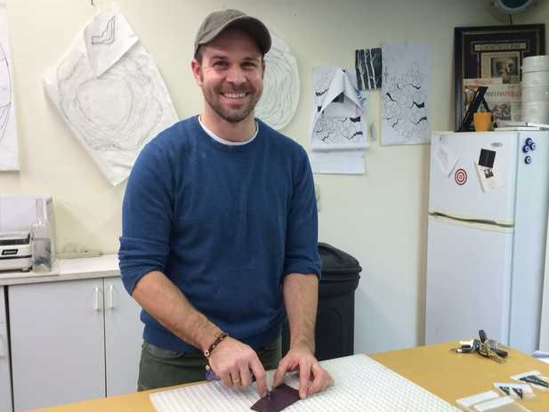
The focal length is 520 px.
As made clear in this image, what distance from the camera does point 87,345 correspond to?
2.30m

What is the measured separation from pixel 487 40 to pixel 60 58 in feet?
8.21

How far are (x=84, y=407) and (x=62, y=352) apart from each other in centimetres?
132

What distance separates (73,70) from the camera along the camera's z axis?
8.30ft

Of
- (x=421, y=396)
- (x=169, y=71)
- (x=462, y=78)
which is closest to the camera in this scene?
(x=421, y=396)

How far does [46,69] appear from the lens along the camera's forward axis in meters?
2.52

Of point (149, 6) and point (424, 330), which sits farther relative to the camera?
point (424, 330)

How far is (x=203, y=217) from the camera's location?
1326 millimetres

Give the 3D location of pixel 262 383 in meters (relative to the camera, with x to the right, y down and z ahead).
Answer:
(-0.03, 0.39, 1.12)

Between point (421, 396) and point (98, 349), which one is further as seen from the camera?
point (98, 349)

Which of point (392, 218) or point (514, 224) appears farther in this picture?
point (392, 218)

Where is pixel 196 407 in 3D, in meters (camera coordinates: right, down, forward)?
(-0.17, 0.42, 1.08)

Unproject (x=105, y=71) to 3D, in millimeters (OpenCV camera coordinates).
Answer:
(-849, -674, 2594)

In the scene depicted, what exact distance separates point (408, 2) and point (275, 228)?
2.34 m

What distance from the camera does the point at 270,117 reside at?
9.66 feet

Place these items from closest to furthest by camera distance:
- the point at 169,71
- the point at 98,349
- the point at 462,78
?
the point at 98,349 < the point at 169,71 < the point at 462,78

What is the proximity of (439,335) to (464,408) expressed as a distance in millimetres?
2146

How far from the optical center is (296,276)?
146 cm

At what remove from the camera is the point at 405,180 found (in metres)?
3.29

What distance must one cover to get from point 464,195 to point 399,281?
755 millimetres

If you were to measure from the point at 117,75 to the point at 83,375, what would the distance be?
4.79 ft

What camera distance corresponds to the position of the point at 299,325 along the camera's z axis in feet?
4.56

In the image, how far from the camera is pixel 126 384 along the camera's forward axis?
2.39 m
